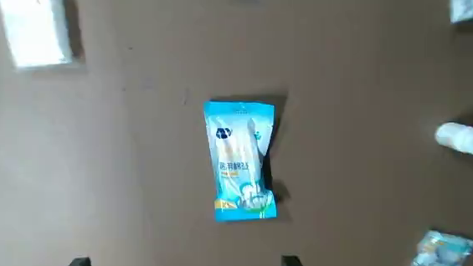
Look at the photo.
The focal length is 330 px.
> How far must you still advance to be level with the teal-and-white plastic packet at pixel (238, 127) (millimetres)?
290 millimetres
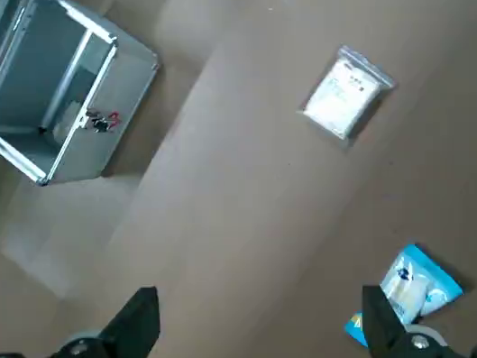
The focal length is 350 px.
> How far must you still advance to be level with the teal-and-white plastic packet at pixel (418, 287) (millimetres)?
343 millimetres
